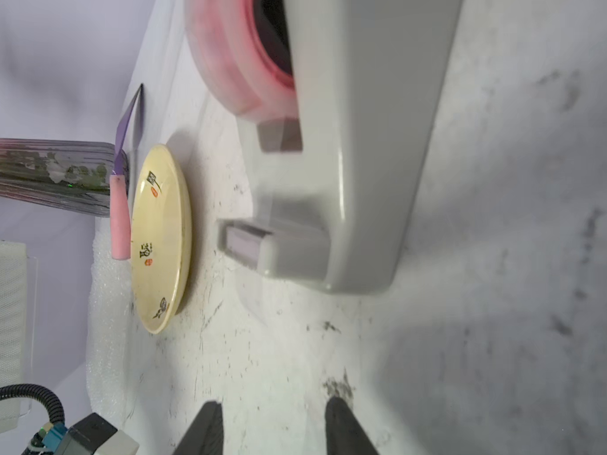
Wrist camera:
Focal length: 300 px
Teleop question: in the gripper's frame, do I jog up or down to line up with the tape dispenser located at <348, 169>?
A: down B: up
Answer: B
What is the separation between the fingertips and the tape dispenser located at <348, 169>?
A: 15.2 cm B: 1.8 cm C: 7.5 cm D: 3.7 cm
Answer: C
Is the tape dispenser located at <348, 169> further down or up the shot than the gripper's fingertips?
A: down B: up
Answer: B
